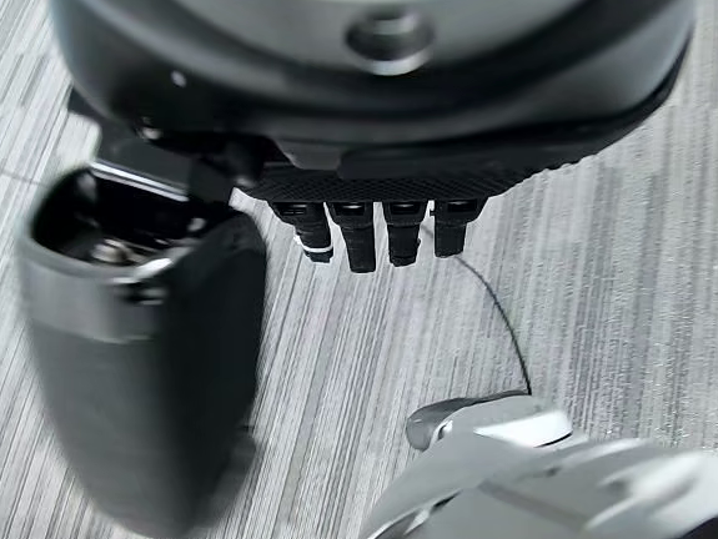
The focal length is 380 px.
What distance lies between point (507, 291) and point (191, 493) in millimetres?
517

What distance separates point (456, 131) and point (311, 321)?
0.549 m

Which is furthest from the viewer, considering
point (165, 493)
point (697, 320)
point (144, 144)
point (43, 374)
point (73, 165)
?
point (73, 165)

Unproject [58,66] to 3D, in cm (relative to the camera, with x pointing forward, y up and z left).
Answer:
(78.3, 39.9, 59.3)

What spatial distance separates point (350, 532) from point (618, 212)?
0.598m

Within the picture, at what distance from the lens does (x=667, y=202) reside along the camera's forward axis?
52.9cm

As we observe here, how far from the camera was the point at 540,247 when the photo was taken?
55.3 centimetres

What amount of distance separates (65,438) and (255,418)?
1.728 ft

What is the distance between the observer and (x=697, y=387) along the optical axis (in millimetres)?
474

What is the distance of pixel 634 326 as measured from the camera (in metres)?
0.505

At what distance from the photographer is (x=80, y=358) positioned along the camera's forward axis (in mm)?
76

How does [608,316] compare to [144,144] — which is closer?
[144,144]

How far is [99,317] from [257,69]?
54 millimetres

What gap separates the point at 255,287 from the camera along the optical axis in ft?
0.306

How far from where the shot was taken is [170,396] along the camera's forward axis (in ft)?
0.280

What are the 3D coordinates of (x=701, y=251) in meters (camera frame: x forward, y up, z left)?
(0.508, 0.025, -0.473)

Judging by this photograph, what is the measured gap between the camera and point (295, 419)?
562 millimetres

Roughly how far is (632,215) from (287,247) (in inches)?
20.40

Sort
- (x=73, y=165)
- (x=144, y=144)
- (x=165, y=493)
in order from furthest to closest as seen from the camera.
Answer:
(x=73, y=165) > (x=165, y=493) > (x=144, y=144)

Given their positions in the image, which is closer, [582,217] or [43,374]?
[43,374]

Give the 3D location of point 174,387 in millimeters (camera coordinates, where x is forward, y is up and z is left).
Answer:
(85, -27, 41)

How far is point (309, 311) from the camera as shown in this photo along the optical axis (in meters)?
0.593

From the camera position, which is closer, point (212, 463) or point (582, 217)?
point (212, 463)
